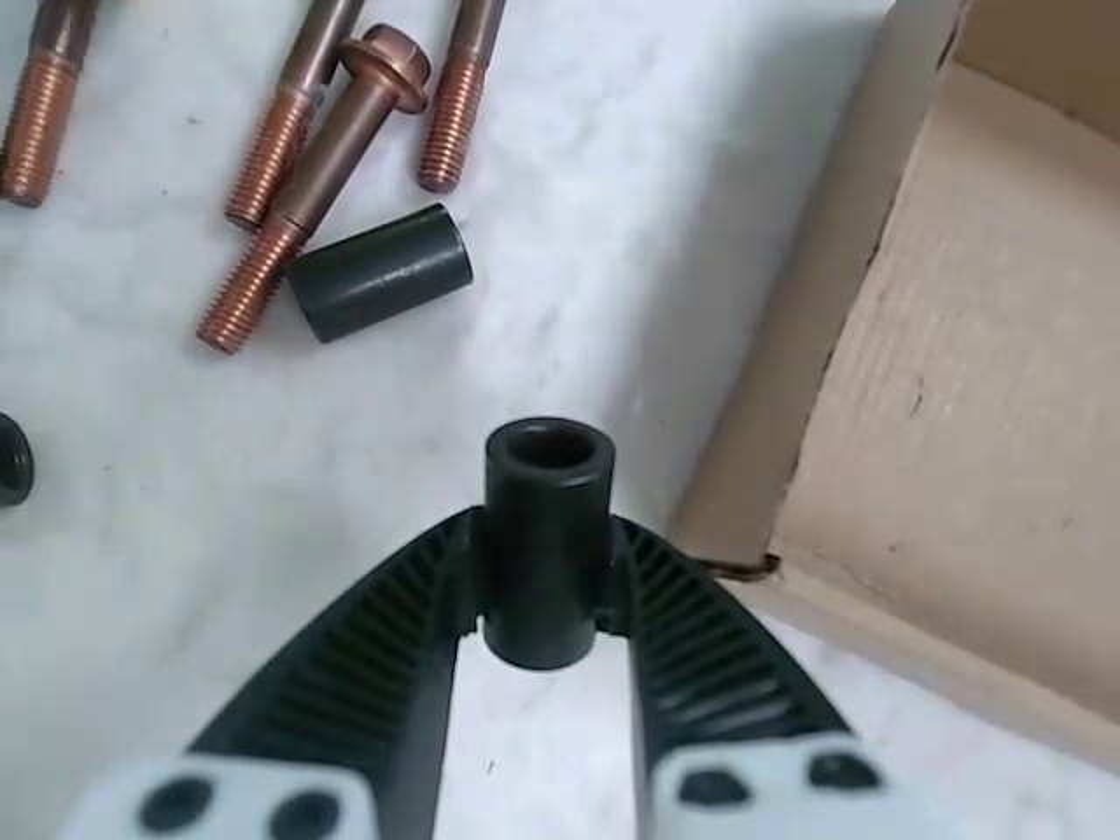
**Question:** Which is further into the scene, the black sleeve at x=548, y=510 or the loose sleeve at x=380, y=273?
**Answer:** the loose sleeve

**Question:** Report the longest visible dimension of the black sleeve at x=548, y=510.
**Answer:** ~4.0 centimetres

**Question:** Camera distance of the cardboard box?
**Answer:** ~18.8 centimetres

